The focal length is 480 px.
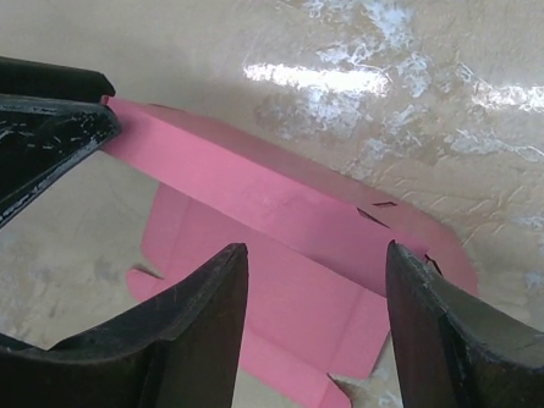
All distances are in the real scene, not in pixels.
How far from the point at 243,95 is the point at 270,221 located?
12.1 centimetres

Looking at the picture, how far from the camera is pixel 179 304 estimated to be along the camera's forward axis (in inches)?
3.78

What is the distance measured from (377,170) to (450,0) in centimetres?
8.9

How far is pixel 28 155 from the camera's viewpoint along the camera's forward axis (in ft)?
0.613

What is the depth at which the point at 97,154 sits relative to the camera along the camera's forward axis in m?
0.327

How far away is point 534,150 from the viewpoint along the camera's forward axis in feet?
0.685

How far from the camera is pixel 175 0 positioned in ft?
0.957

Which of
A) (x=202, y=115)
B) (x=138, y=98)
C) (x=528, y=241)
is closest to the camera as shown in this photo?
(x=528, y=241)

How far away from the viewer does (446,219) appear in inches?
9.01

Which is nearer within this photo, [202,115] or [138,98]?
[202,115]

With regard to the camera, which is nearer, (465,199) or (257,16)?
(465,199)

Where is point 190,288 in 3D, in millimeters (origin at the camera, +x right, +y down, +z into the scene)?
(-17, 18, 105)

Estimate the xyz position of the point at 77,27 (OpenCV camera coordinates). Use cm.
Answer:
(-12.8, -11.7, 32.8)

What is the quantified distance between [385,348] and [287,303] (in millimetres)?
59

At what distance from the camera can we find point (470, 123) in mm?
221

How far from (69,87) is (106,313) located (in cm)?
17.4

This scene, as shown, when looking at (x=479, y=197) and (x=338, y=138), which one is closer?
(x=479, y=197)

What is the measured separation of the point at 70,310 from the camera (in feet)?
1.146

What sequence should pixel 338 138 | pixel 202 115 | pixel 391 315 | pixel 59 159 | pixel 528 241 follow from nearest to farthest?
pixel 391 315, pixel 59 159, pixel 528 241, pixel 338 138, pixel 202 115

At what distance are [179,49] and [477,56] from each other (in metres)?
0.171

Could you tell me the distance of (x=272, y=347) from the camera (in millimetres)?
278

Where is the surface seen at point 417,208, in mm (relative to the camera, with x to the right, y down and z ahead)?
(73, 2, 235)
